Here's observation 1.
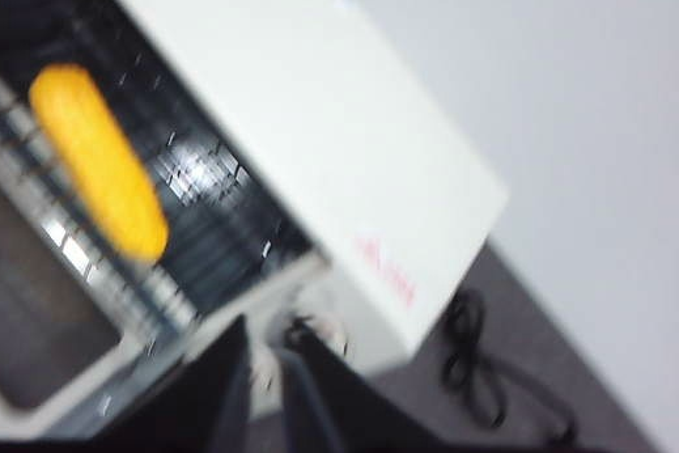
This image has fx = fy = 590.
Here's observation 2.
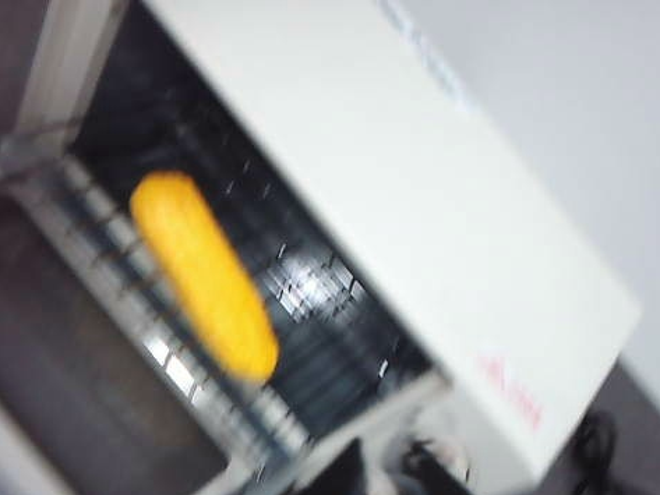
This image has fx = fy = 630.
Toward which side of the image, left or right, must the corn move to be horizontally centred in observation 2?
right
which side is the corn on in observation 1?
left
